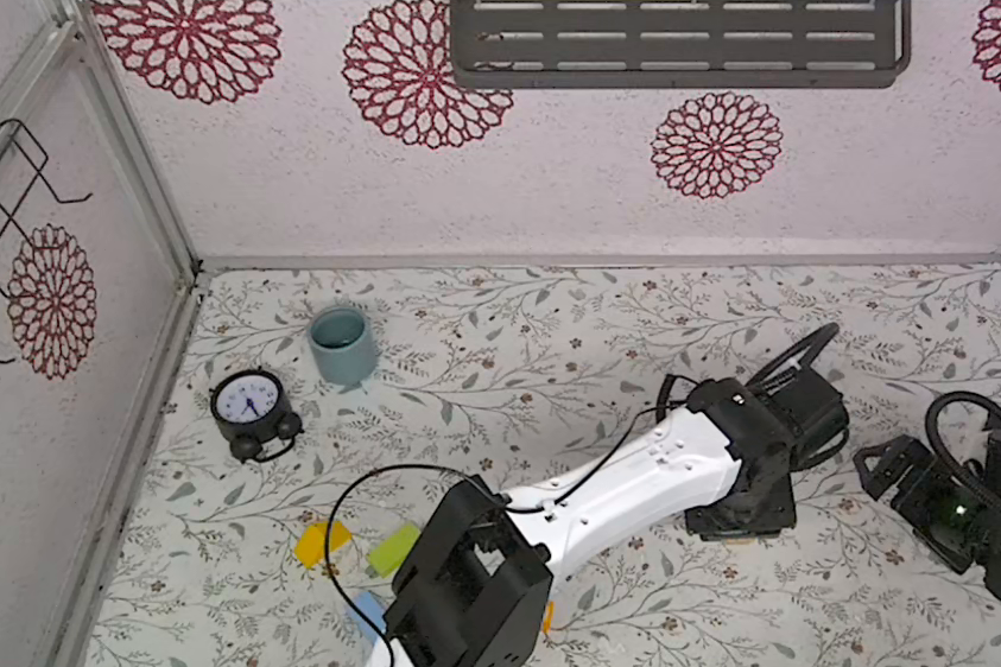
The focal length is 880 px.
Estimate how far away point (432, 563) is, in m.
0.586
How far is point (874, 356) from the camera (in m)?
1.137
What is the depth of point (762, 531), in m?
0.831
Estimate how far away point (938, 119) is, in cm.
112.0
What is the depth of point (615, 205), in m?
1.229
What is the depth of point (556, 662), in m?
0.887
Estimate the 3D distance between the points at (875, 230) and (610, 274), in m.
0.389
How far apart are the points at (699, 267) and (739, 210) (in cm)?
9.5
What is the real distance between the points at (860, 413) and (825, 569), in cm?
22.1
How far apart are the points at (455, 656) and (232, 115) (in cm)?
80.0
